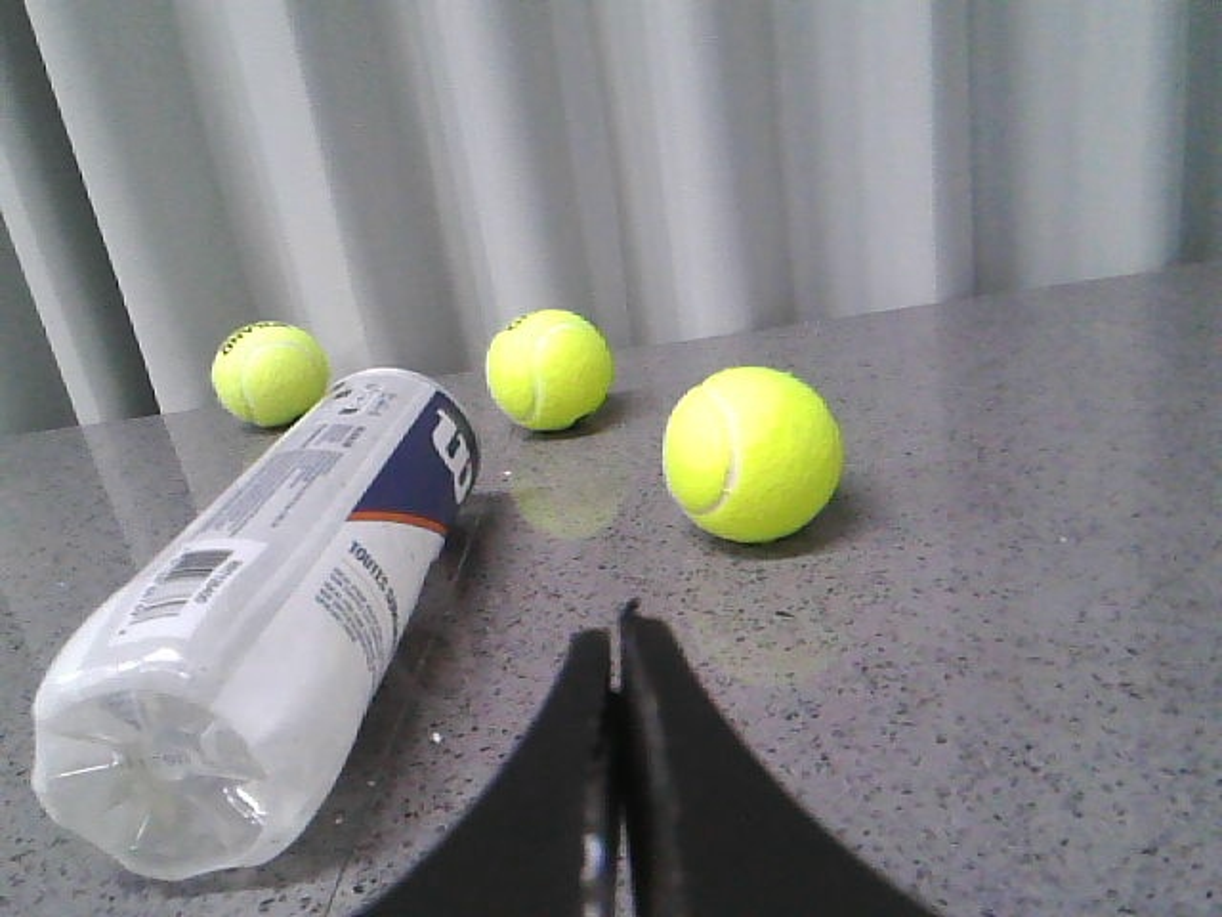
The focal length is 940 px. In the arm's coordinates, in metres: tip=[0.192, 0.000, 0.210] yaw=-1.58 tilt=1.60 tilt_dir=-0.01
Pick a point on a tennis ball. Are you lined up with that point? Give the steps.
Tennis ball: pixel (753, 453)
Going straight down, the gripper lands: below the image
Error right in the image ≈ 0.040 m
Error up in the image ≈ 0.211 m
Image right, in the arm's axes = (cos(yaw), sin(yaw)) = (cos(-1.58), sin(-1.58)) = (-0.009, -1.000)
Image up, in the arm's axes = (-sin(yaw), cos(yaw)) = (1.000, -0.009)
Move = error right · image right + error up · image up = 0.040 · (-0.009, -1.000) + 0.211 · (1.000, -0.009) = (0.211, -0.042) m
New position = tip + move = (0.192, 0.000) + (0.211, -0.042) = (0.403, -0.042) m
Distance to move = √(0.211² + (-0.042)²) = 0.215 m
Lined up (within 0.02 m)? 0.215 ≥ 0.02, so no
